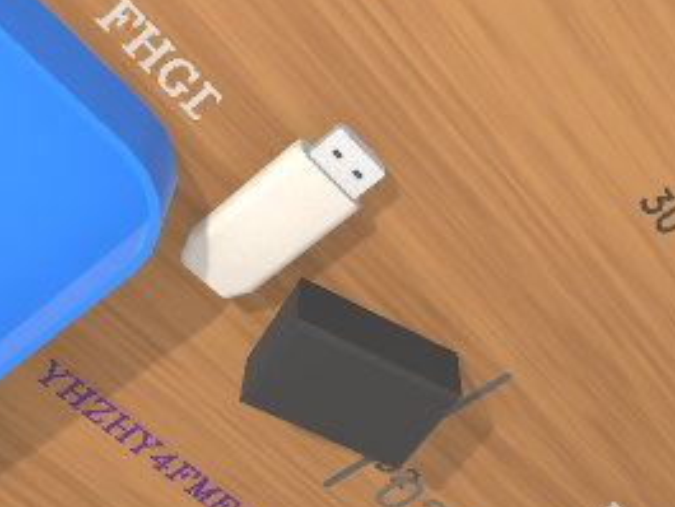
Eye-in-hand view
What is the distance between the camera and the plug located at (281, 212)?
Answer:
7.7in
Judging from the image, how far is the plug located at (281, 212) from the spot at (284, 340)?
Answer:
1.1in
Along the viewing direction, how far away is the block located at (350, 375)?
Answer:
8.0in
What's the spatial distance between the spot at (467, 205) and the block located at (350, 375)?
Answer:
1.8in
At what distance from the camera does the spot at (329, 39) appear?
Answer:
7.2in
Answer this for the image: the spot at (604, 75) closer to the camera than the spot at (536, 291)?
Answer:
Yes
